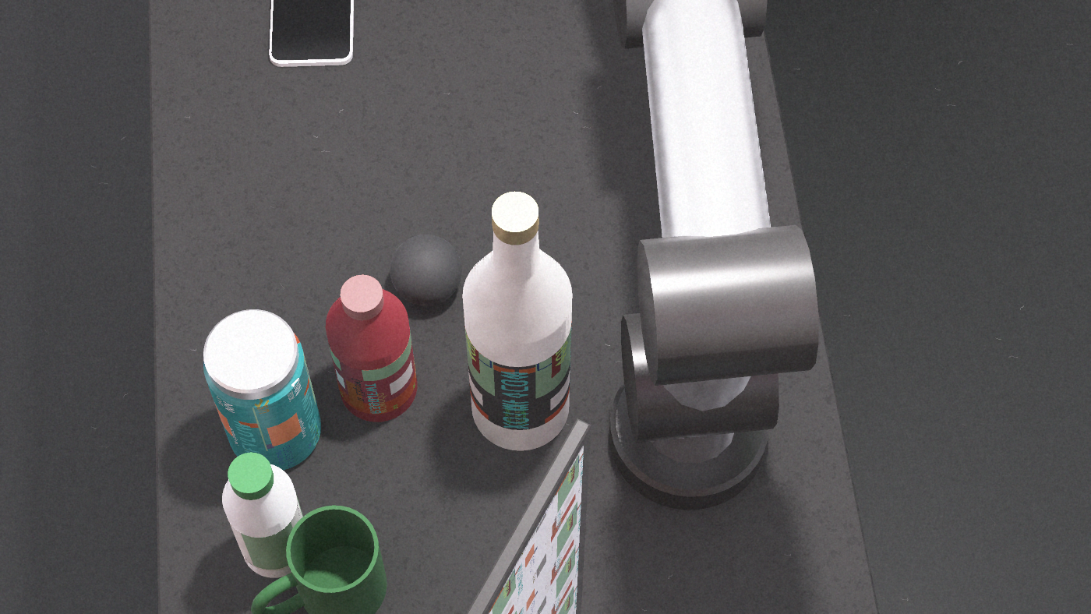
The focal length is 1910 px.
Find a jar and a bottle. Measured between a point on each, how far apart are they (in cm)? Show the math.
Jar: at (262, 387), depth: about 133.3 cm
Bottle: at (372, 351), depth: about 137.7 cm
Offset across the image: about 7.7 cm
Depth offset = 137.7 - 133.3 = 4.4 cm
Distance = sqrt(offset across the image^2 + depth offset^2) = sqrt(7.7^2 + 4.4^2) = 8.9 cm
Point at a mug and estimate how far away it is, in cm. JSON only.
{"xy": [330, 562], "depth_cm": 142.2}
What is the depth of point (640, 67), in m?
1.630
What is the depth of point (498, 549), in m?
1.431
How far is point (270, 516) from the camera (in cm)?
132.7
